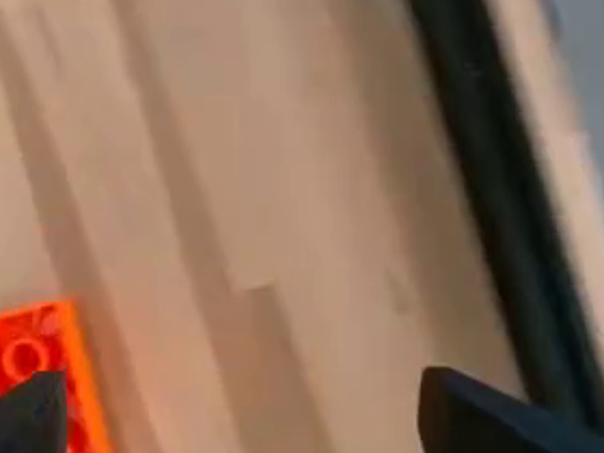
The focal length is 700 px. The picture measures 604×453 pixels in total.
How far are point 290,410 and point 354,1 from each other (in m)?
0.144

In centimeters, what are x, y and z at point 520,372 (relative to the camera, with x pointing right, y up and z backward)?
(7.4, -5.1, -25.3)

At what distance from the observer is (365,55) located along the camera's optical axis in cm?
25.5

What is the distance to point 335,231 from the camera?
24.8 cm

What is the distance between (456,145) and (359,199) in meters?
0.038

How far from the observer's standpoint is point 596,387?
0.803ft

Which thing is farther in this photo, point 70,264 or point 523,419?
point 70,264

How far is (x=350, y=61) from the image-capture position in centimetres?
25.4

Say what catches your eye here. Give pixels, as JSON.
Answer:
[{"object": "red brick", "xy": [83, 402]}]

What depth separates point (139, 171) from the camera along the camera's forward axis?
9.44 inches

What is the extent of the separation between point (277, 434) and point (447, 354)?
0.213ft

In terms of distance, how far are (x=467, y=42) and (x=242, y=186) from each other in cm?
8.8

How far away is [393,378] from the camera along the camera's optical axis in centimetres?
24.7

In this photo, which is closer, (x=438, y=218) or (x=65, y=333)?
(x=65, y=333)

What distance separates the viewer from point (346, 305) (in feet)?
0.809

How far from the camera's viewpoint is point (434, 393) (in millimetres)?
103

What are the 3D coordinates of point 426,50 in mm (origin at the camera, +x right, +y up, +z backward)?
(41, 60, -258)
